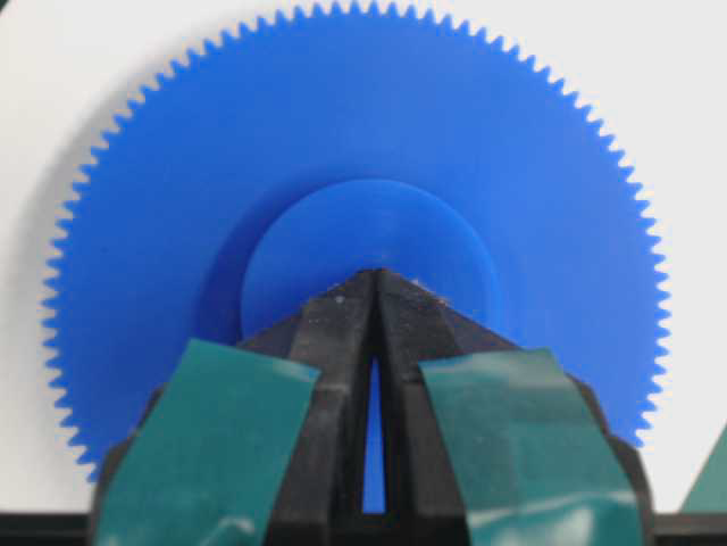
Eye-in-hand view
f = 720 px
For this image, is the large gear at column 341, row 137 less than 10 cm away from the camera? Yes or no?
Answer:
No
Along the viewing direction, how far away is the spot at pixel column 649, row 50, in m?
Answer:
0.149 m
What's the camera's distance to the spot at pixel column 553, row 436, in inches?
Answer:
2.8 in
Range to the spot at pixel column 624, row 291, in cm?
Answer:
15.9 cm
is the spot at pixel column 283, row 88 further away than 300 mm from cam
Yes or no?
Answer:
No
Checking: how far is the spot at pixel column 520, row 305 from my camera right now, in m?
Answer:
0.159 m
